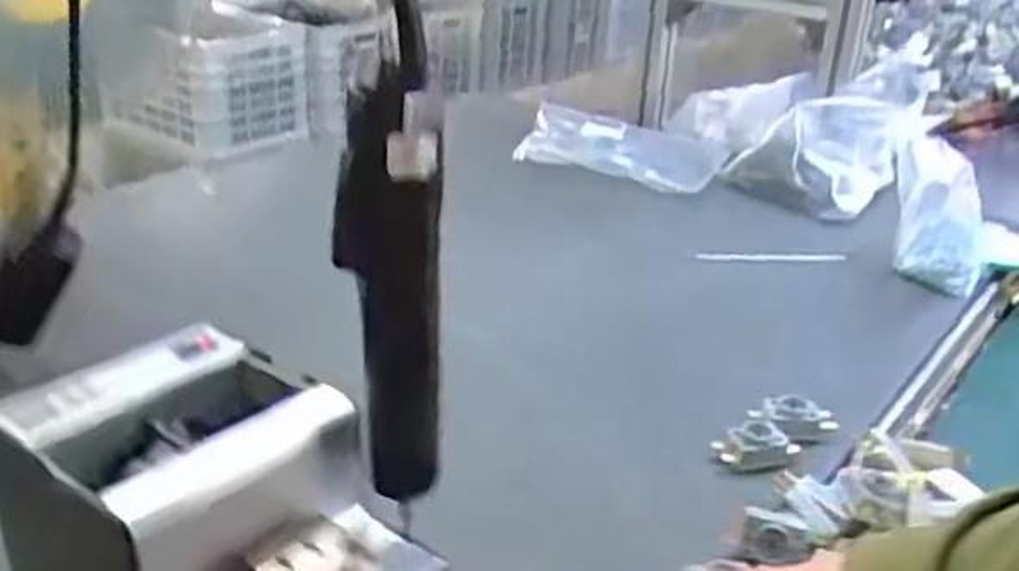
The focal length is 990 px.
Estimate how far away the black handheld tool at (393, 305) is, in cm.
42.1
